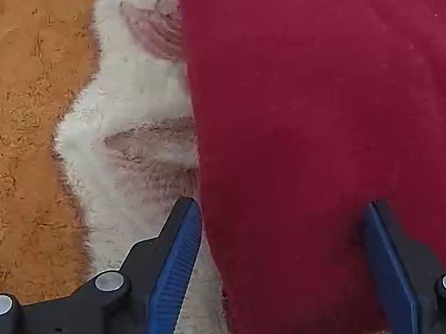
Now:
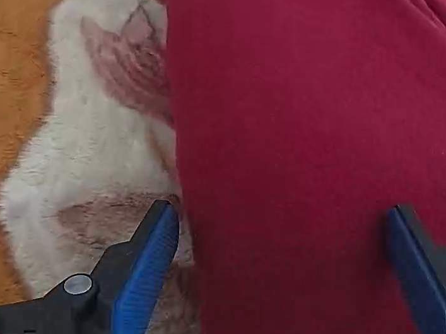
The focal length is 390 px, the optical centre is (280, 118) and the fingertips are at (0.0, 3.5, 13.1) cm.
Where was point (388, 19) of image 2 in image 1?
out of view
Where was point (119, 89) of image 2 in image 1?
[155, 47]
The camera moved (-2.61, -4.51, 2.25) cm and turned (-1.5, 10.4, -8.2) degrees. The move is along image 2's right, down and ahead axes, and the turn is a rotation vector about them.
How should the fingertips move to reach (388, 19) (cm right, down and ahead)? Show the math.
Same point in image 1: out of view, so can't triangulate
Depth by eye ~ 16.5 cm
Right of the camera ~ 4.8 cm
Down from the camera ~ -4.4 cm
From the fingertips = (right, down, depth) - fingertips = (4.8, -4.4, 16.5) - (0.0, 3.5, 13.1) = (4.8, -7.9, 3.4) cm
Between the fingers? no
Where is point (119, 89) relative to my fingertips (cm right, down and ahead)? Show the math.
Same point in image 1: (155, 47)
Lens distortion: large, but it has little effect on this depth
With the camera's turn undone = (155, 47) rotated by (1.5, -10.4, 8.2) degrees = (84, 7)
Parallax in y = 7 - 89 = -82 px
Pixels from centre = 7 - 118 = -111 px
Depth = (focal length * move down - pixels from centre * move ahead) / parallax = (390 * (-4.51) - (-111) * 2.25) / (-82) = (-1758.9 - (-249.75)) / (-82) = -1509.15 / (-82) = 18.4 cm
Right of the camera ~ -8.1 cm
Down from the camera ~ -1.5 cm
From the fingertips = (right, down, depth) - fingertips = (-8.1, -1.5, 18.4) - (0.0, 3.5, 13.1) = (-8.1, -5.0, 5.3) cm
Between the fingers? no
